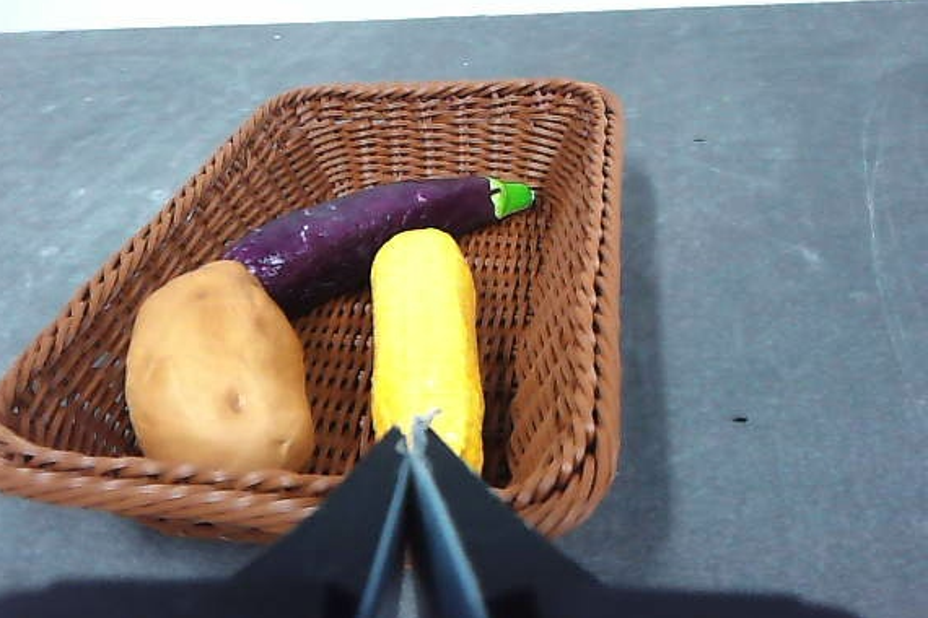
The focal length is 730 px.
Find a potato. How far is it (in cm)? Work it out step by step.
Position in the image: (217, 399)
Edges: (128, 369), (304, 363)
Size in the image = sqrt((304 - 128)^2 + (369 - 363)^2) = 176 px
Actual size ≈ 5.6 cm
Depth = focal length * actual size / size in the image = 730 * 5.6 / 176 = 23.2 cm
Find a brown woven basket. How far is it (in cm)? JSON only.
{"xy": [297, 156], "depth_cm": 40.2}
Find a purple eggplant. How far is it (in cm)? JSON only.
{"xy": [311, 257], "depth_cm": 30.6}
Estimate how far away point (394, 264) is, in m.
0.28
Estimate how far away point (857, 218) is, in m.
0.37
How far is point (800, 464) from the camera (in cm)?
25.6
